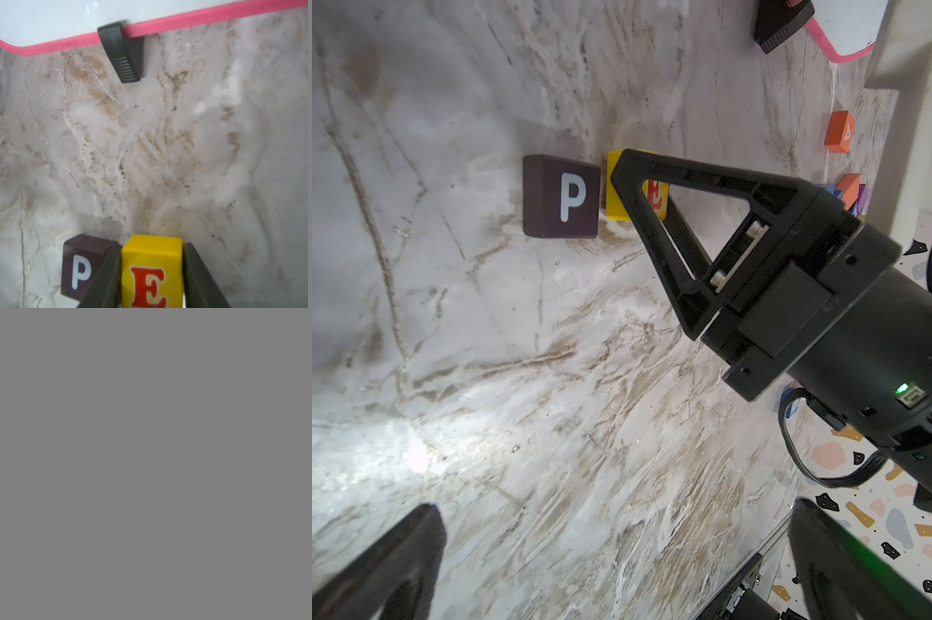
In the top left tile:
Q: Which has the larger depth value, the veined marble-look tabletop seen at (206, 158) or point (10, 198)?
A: Point (10, 198)
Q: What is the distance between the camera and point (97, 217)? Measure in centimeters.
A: Roughly 12 cm
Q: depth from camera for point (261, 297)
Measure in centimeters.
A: Roughly 9 cm
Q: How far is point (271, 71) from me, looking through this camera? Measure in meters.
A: Roughly 0.09 m
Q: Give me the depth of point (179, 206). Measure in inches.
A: Roughly 4 in
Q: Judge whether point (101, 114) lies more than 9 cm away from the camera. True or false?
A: True
